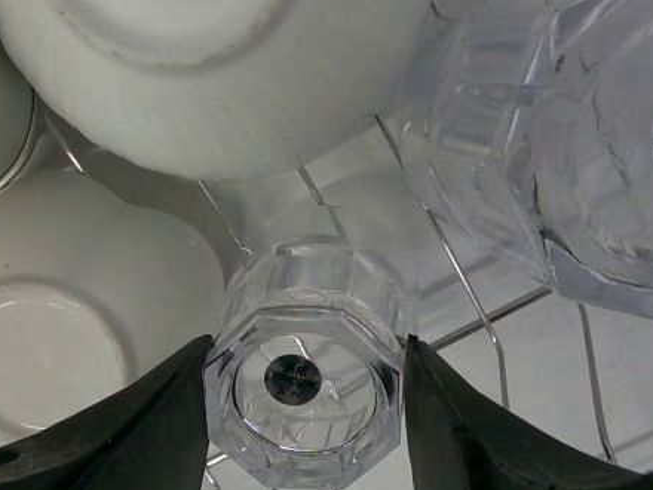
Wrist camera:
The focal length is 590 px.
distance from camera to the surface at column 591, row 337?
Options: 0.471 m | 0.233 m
0.233 m
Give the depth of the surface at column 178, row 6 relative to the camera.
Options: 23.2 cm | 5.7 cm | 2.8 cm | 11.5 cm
11.5 cm
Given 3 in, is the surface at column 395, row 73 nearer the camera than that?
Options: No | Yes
No
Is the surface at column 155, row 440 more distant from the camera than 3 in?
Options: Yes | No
Yes
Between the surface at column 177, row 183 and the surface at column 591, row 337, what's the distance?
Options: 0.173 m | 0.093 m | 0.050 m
0.173 m
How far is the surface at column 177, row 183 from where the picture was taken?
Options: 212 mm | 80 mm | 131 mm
212 mm
